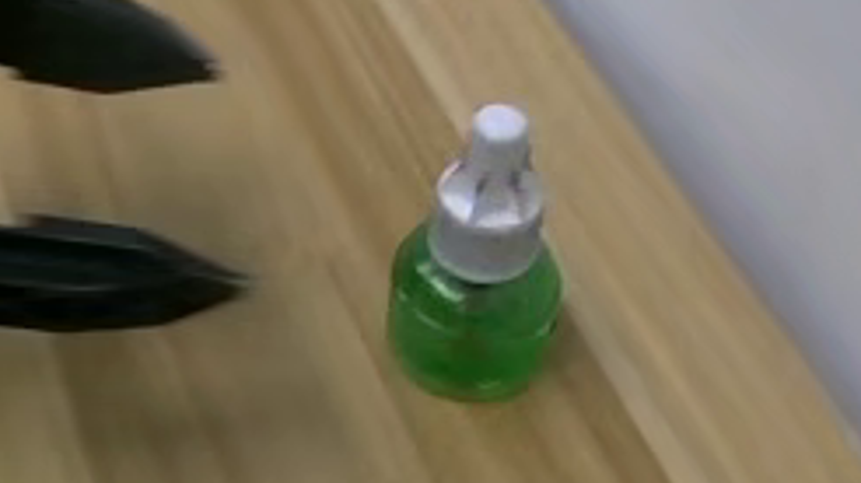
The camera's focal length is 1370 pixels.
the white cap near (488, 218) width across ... 2.7 cm
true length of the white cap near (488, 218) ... 4.5 cm
